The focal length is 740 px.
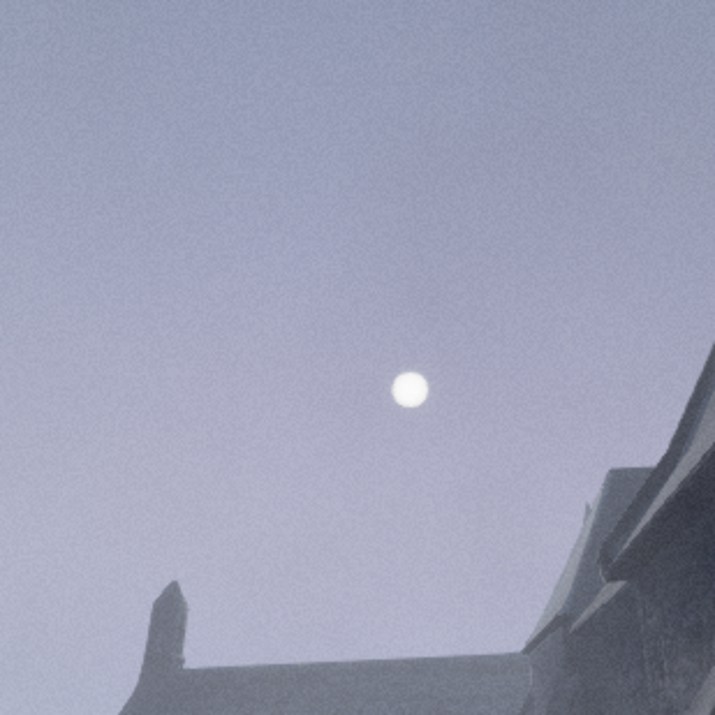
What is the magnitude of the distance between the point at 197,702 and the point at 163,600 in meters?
5.43

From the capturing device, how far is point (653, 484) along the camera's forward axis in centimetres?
991

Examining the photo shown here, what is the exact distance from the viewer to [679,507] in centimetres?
645

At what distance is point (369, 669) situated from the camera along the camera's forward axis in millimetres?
36138

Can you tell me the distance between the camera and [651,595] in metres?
8.52

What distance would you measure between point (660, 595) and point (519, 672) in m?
29.7

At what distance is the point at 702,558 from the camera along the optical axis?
671 centimetres

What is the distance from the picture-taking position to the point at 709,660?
656cm

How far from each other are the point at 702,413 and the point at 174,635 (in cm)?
3335

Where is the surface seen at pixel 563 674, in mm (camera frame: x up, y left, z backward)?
(-7236, -4774, -16272)

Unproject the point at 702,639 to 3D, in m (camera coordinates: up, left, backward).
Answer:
(-2.78, -3.40, -6.75)

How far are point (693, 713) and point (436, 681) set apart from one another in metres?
32.5

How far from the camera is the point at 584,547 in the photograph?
18.9 m

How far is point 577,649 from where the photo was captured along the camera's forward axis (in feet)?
53.5

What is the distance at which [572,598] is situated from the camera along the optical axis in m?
17.0

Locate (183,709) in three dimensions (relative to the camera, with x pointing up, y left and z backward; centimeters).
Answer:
(-1554, 715, -3495)
